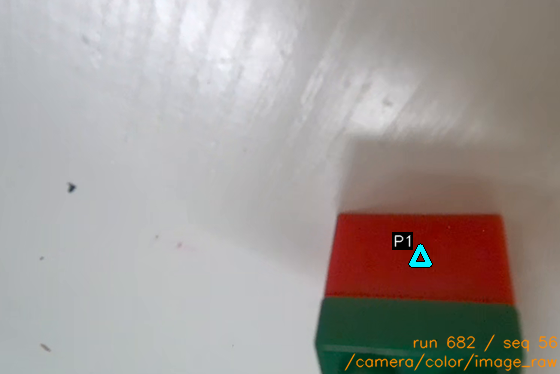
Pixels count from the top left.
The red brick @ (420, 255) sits 9.2 cm from the camera.
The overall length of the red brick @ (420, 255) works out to 3.1 cm.
